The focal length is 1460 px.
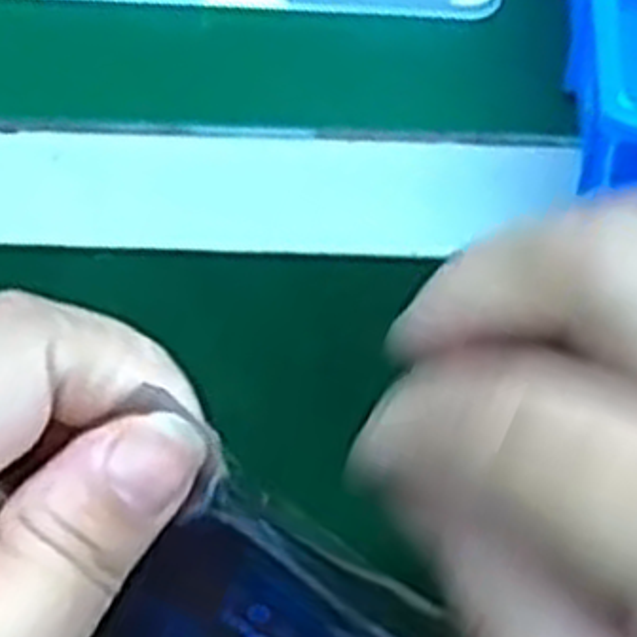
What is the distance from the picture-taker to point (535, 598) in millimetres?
205

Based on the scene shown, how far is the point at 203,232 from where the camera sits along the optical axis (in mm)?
399

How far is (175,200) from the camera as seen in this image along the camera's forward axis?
0.405 metres

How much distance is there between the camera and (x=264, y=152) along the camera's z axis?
41.8 cm

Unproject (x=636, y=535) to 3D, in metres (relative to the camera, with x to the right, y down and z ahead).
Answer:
(0.039, 0.026, 0.174)

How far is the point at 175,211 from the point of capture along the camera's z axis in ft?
1.321

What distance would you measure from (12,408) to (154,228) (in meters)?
0.200

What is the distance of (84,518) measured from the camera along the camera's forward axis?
210 mm

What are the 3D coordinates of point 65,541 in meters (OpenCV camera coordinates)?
(-0.035, 0.031, 0.208)

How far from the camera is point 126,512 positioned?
0.212 m

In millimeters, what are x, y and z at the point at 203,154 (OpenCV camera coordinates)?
(-32, -46, 417)

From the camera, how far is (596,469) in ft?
0.588

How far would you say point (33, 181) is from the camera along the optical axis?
40.4cm

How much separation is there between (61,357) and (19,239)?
0.622 feet
